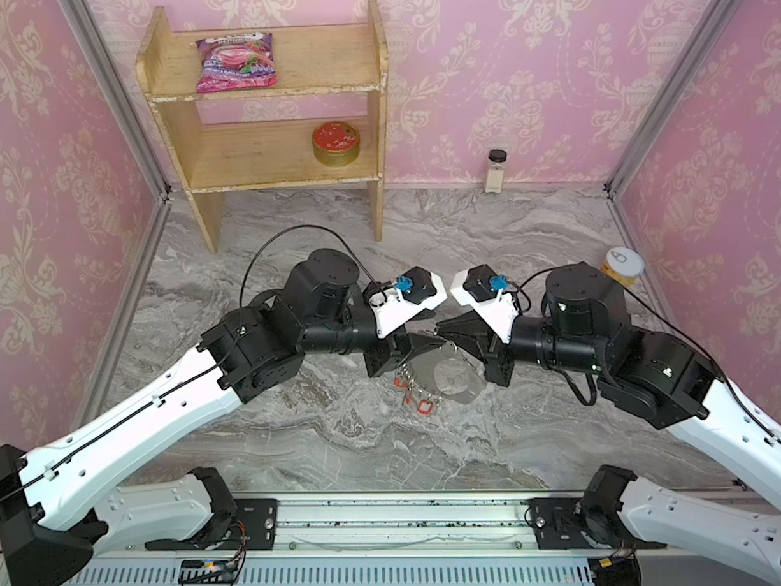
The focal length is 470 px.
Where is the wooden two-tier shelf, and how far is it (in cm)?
(213, 160), 99.0 cm
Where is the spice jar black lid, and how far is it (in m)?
(496, 157), 1.173 m
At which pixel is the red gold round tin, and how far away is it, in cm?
(335, 145), 96.5 cm
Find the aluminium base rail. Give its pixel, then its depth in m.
(279, 522), 0.764 m
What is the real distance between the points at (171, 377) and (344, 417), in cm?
47.7
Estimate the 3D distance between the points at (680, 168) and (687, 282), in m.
0.25
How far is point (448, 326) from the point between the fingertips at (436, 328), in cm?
2.2
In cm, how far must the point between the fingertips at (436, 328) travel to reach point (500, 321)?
9.3
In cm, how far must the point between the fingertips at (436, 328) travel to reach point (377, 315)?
10.7
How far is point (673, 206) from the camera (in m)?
1.05
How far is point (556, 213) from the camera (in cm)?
118.0
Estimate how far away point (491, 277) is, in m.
0.52
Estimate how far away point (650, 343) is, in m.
0.48
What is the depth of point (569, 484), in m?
0.79
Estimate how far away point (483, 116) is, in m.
1.11
